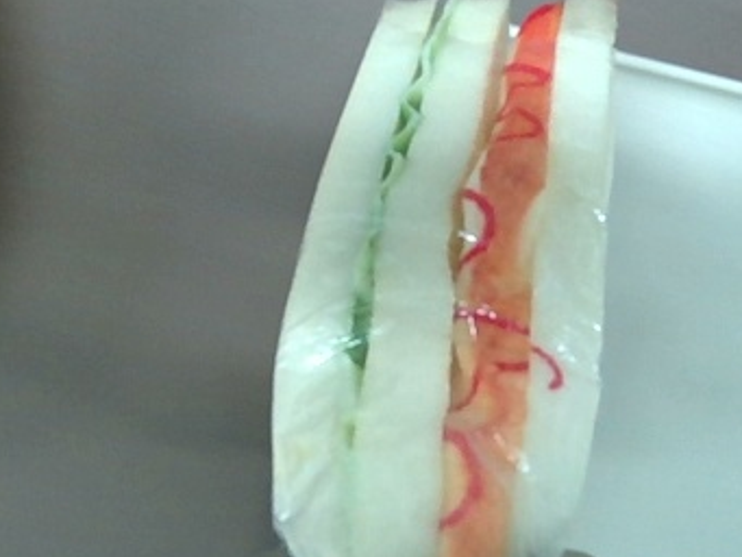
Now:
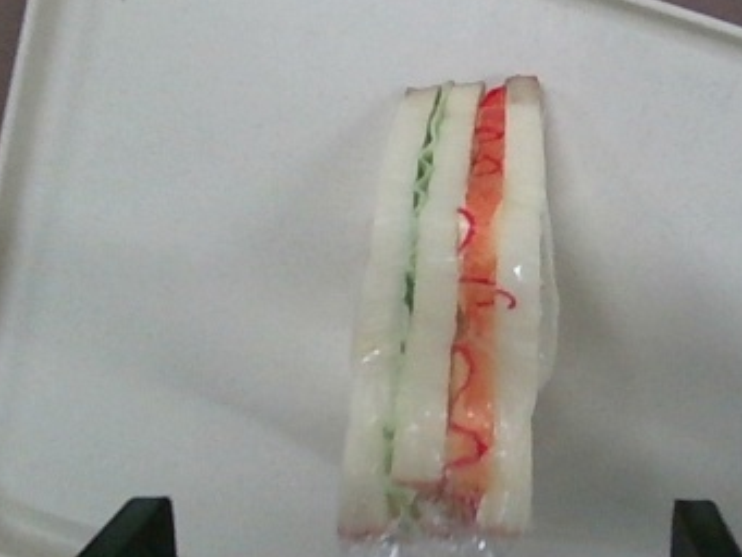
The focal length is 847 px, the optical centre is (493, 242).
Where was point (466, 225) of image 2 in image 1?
moved
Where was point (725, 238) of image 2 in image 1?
out of view
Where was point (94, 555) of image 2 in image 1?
on the gripper
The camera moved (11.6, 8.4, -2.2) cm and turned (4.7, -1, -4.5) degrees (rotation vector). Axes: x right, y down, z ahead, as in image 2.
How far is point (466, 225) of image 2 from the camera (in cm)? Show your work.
In image 1: it moved, so can't triangulate
Depth by eye ≈ 23.8 cm
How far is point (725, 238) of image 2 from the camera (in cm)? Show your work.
In image 1: out of view, so can't triangulate
Depth by eye ≈ 28.4 cm
